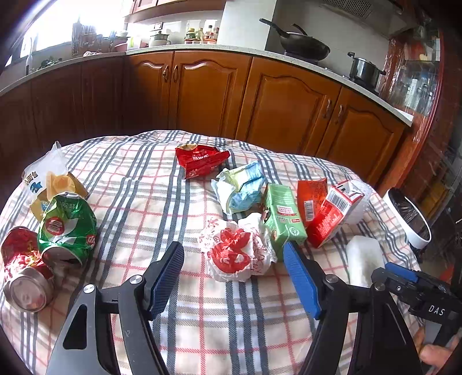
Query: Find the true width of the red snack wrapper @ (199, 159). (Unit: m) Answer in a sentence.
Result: For the red snack wrapper @ (199, 159), the width is 0.081 m.
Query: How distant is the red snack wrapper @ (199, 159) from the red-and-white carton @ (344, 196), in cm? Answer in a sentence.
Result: The red-and-white carton @ (344, 196) and the red snack wrapper @ (199, 159) sit about 20.7 cm from each other.
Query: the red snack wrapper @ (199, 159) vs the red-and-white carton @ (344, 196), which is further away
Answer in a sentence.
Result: Looking at the red snack wrapper @ (199, 159) and the red-and-white carton @ (344, 196), the one further back is the red snack wrapper.
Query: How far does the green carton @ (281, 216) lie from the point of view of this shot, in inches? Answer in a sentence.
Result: Looking through the camera, the green carton @ (281, 216) is about 7.5 in away.
